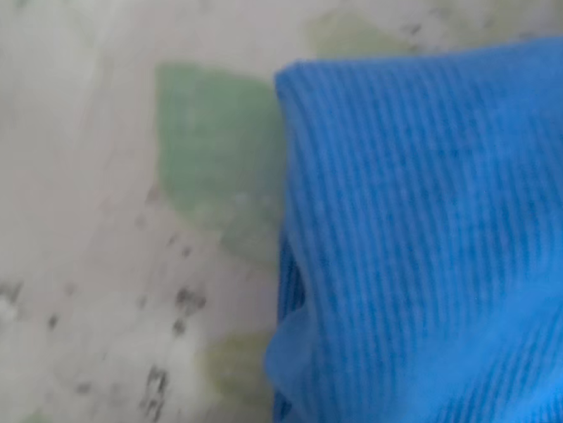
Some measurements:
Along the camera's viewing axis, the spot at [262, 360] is 10 cm out.
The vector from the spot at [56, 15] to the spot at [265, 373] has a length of 8 cm.
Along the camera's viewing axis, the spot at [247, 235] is 9 cm out.
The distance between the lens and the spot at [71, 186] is 8 cm.
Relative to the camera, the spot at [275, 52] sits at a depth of 9 cm.
